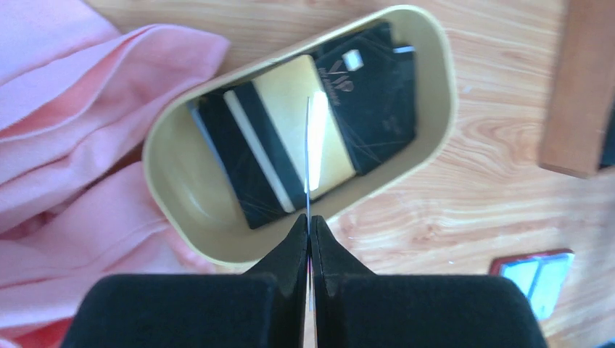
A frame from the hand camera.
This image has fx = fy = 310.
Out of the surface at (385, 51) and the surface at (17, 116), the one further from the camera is the surface at (385, 51).
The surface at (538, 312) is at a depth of 41.3 cm.
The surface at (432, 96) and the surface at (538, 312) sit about 37.9 cm from each other.
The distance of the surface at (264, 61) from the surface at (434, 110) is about 12.2 cm.
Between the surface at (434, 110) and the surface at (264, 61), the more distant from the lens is the surface at (434, 110).
